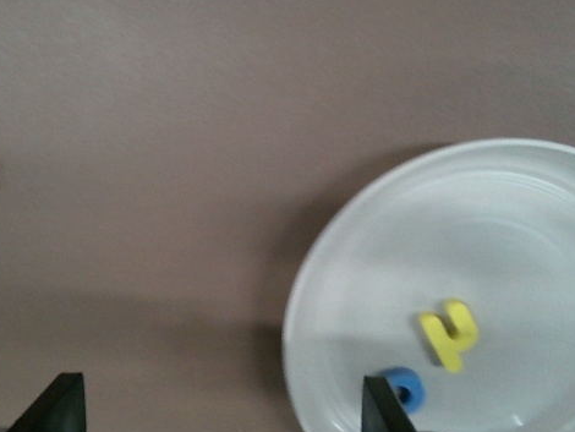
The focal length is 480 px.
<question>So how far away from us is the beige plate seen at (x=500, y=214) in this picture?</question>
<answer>24.0 centimeters</answer>
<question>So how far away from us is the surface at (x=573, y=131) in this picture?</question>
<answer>24.0 centimeters</answer>
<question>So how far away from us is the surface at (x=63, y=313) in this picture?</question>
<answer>25.1 centimeters</answer>
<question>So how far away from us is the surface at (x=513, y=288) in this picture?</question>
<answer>24.8 centimeters</answer>
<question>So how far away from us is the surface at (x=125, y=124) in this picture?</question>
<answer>23.4 centimeters</answer>
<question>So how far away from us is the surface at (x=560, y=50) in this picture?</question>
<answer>23.3 centimeters</answer>
